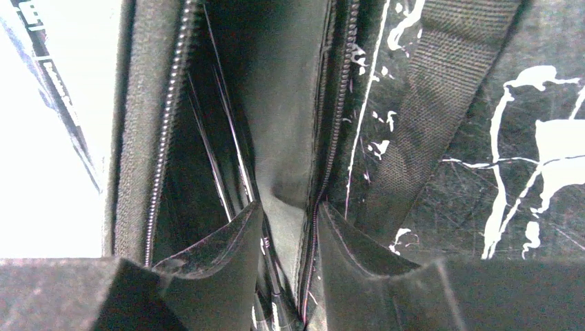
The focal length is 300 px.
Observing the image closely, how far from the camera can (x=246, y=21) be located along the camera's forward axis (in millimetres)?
117

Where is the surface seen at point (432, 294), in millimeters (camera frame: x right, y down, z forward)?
(15, 14, 33)

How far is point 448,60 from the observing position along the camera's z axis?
0.258 ft

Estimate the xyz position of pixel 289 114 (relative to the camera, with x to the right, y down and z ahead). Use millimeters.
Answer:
(-2, -23, 127)

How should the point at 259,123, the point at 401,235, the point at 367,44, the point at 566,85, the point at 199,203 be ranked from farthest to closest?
1. the point at 199,203
2. the point at 259,123
3. the point at 401,235
4. the point at 367,44
5. the point at 566,85

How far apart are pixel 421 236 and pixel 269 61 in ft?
0.301

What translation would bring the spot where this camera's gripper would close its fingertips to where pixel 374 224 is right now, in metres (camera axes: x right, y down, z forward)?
(0.037, 0.005, -0.018)

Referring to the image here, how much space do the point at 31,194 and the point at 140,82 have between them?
67.2cm

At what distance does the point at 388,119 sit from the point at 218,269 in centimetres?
7.1

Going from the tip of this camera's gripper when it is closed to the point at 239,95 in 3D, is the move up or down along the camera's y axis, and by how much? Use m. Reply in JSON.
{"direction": "up", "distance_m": 0.055}

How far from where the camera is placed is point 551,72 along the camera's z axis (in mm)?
66

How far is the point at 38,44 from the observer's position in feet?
0.727

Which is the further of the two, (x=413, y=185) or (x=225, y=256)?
(x=413, y=185)

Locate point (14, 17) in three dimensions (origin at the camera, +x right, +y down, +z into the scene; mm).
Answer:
(-198, -107, 210)

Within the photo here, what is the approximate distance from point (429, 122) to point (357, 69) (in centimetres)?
2.9

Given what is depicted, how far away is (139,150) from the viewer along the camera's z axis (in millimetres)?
92

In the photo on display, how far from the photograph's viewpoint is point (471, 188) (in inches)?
3.61

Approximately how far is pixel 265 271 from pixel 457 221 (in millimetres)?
146

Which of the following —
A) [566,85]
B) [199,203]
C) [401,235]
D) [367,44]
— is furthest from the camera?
[199,203]

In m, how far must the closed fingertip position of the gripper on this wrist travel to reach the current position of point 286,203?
0.013

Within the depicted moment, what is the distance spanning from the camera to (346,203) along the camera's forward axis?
13.7 centimetres

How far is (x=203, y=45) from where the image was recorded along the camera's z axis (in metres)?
0.137

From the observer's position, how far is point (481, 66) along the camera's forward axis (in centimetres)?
7.4

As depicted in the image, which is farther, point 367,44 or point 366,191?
point 366,191

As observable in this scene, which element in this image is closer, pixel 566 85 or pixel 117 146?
pixel 566 85

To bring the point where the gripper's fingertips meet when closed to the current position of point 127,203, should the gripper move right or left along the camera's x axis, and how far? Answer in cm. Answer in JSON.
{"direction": "left", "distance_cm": 5.5}
